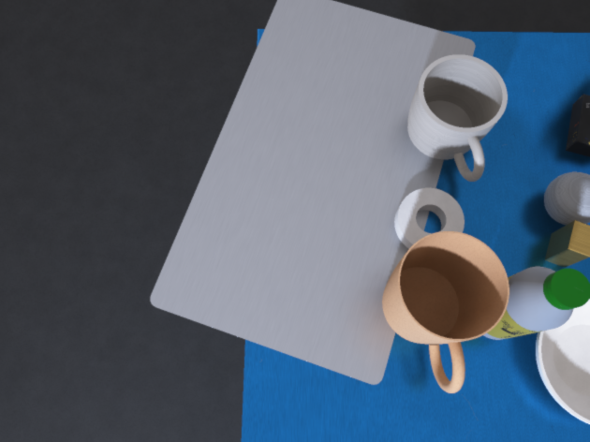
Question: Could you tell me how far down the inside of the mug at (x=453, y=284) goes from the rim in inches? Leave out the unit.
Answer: 4.4

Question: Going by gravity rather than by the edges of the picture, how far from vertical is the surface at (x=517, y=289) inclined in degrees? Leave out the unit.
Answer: 24

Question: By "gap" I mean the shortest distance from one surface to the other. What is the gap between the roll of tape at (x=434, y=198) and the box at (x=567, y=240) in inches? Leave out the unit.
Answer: 3.7

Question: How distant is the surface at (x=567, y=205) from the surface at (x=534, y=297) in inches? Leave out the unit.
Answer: 6.2

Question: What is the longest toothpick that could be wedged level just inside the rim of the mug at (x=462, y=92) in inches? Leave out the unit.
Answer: 3.1

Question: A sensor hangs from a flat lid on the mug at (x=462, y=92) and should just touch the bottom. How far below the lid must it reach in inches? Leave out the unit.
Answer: 3.0

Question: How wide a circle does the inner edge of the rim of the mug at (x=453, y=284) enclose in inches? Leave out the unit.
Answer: 3.5

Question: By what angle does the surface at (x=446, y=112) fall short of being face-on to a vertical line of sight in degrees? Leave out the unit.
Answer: 0

